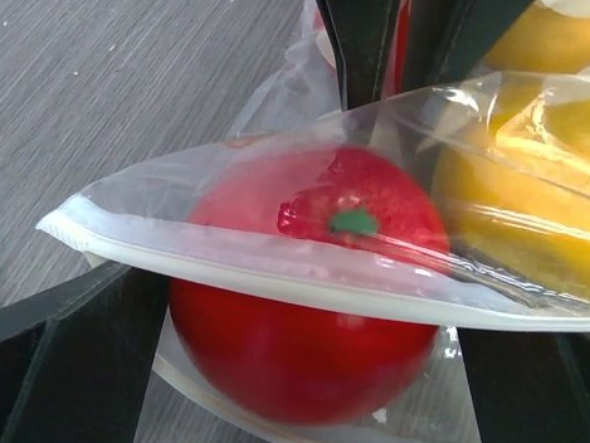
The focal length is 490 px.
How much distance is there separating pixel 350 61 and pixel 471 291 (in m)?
0.06

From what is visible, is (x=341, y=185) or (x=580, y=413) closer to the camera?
(x=580, y=413)

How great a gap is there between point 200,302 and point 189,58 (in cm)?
15.9

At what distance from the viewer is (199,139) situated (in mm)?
217

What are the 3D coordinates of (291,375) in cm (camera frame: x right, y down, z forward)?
(-0.1, 3.4, 11.1)

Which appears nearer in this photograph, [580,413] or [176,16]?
[580,413]

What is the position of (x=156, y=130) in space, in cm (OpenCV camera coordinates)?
(-6.1, -4.1, 22.1)

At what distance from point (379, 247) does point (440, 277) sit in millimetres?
14

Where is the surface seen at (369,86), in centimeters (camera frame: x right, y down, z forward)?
(1.8, -3.3, 12.0)

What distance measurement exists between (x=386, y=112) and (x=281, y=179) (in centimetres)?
3.6

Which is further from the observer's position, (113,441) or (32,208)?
(32,208)

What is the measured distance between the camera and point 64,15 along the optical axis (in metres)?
0.26

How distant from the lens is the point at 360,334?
0.344ft

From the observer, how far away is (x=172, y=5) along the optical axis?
9.94 inches

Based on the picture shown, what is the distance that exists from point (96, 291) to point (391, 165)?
0.07m

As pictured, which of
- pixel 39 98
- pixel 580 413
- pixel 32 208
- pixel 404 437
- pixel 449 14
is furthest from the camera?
pixel 39 98

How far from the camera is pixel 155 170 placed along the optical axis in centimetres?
20.6

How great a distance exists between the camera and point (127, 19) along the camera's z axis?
9.87 inches

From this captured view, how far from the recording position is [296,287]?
97 millimetres

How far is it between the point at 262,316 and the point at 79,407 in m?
0.04

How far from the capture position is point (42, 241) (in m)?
0.20

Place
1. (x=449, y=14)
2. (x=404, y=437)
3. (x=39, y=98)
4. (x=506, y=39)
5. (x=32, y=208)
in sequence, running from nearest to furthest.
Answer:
(x=449, y=14)
(x=506, y=39)
(x=404, y=437)
(x=32, y=208)
(x=39, y=98)

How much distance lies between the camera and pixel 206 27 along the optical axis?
244 mm
